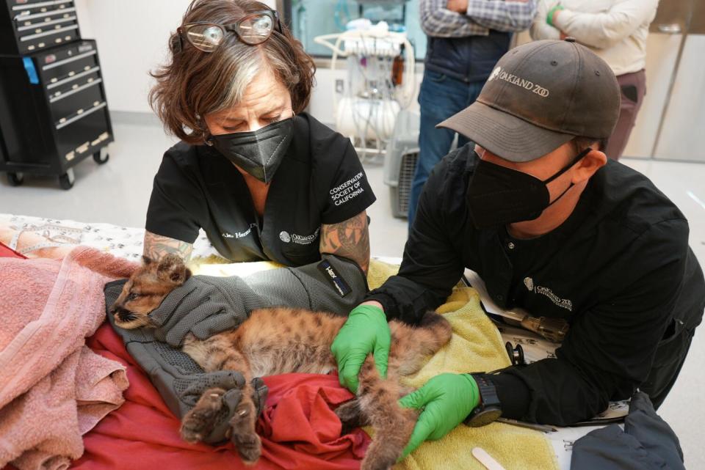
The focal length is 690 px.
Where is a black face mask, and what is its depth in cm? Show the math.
Location: (509, 194)
Opposite edges: (468, 204), (591, 149)
Size in the image = sqrt((591 - 468)^2 + (204 - 149)^2) = 135 px
True size ≈ 19.3 cm
Depth = focal length * true size / size in the image = 690 * 19.3 / 135 = 98.6 cm
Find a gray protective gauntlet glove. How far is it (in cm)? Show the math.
Location: (257, 292)
Opposite edges: (151, 317), (364, 275)
Size in the image = sqrt((364 - 151)^2 + (317 - 275)^2) = 217 px
True size ≈ 33.8 cm
Depth = focal length * true size / size in the image = 690 * 33.8 / 217 = 107.5 cm
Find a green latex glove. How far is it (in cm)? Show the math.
Location: (361, 344)
Opposite edges: (346, 387), (375, 306)
Size in the image = sqrt((375 - 346)^2 + (387 - 306)^2) = 86 px
True size ≈ 12.8 cm
Depth = focal length * true size / size in the image = 690 * 12.8 / 86 = 102.7 cm
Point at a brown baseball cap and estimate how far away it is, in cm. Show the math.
Location: (540, 100)
Opposite edges: (438, 125), (615, 77)
Size in the image = sqrt((615 - 438)^2 + (125 - 77)^2) = 183 px
True size ≈ 24.4 cm
Depth = focal length * true size / size in the image = 690 * 24.4 / 183 = 92.0 cm
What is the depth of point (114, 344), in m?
0.973
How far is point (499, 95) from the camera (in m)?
0.944
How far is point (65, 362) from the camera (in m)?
0.901
